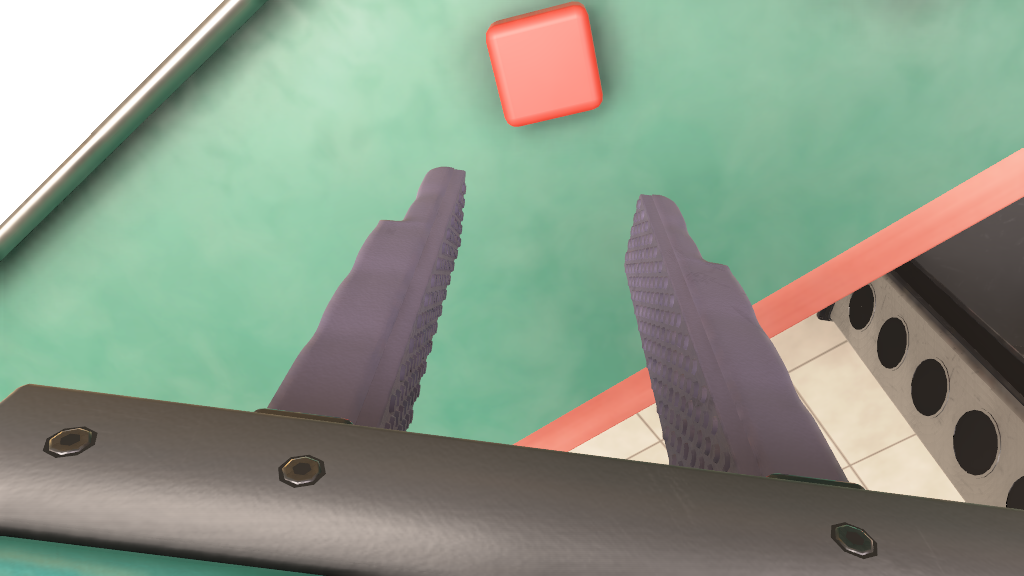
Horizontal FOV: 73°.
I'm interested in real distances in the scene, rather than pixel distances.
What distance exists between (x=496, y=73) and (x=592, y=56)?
0.047 meters

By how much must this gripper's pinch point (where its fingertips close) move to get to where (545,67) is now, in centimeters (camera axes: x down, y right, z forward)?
(-8.5, 0.5, 12.3)

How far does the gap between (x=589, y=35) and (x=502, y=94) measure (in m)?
0.049

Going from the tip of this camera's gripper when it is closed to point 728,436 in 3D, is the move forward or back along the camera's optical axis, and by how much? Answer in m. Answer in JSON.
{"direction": "back", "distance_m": 0.102}

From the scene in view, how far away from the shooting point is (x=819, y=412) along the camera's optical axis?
1476 mm

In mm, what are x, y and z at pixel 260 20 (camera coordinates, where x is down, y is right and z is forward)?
(-137, -129, 353)

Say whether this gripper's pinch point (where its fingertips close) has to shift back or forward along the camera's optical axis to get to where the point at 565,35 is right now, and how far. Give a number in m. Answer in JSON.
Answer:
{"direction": "forward", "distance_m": 0.116}

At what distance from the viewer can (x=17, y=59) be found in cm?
36.0

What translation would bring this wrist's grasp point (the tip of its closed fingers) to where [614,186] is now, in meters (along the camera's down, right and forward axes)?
(-0.036, 0.047, 0.178)

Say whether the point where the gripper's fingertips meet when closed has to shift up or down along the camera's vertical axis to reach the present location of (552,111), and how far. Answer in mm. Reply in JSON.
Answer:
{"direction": "up", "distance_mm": 66}

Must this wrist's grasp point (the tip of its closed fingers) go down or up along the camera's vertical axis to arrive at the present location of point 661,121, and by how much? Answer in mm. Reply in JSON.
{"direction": "up", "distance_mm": 68}

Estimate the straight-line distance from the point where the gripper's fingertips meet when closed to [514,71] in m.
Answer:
0.150

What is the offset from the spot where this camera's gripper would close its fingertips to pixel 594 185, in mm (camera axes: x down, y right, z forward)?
(-37, 35, 178)

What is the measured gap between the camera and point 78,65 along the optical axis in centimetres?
36.0

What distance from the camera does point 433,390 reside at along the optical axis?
45.4cm

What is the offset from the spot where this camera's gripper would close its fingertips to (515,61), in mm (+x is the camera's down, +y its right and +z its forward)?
(-87, -9, 123)

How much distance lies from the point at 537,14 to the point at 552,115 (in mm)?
47

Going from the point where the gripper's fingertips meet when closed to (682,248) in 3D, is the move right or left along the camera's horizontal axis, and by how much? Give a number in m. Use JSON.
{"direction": "right", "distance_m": 0.031}

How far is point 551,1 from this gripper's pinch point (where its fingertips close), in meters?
0.182

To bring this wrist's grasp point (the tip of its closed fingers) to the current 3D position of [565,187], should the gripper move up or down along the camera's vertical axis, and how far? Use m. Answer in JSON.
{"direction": "up", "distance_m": 0.036}
